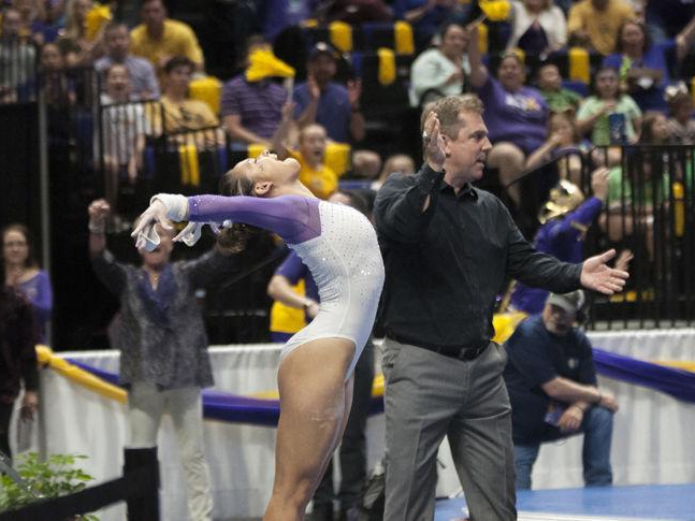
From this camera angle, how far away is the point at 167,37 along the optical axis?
25767 millimetres

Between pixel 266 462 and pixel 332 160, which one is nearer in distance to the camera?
pixel 266 462

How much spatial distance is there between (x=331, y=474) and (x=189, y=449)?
34.3 inches

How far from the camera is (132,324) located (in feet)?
52.0

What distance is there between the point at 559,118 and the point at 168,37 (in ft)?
15.4

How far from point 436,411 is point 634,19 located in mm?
17271

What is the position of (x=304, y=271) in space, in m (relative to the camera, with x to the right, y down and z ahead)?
(-0.24, 0.06, 16.06)

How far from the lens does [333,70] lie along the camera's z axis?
23953 mm

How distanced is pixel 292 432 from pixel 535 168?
36.8ft

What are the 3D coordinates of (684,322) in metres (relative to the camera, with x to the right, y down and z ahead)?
(2.32, 0.43, 19.51)

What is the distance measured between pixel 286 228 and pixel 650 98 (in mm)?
16876

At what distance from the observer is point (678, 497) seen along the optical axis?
47.2 ft

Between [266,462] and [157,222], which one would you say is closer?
[157,222]

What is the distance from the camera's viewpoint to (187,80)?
901 inches

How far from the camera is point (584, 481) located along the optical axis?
16.4m

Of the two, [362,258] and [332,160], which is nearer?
[362,258]

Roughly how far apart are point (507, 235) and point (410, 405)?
3.07 ft

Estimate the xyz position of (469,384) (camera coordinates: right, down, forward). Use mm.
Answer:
(453, 457, 10507)

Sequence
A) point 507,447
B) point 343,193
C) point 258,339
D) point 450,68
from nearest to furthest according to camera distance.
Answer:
1. point 507,447
2. point 343,193
3. point 258,339
4. point 450,68

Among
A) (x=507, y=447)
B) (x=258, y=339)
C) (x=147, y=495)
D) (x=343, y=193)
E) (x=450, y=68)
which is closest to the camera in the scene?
(x=147, y=495)

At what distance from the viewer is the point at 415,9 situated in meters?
29.7

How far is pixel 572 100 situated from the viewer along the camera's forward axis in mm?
25154

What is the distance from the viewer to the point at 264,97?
77.3ft
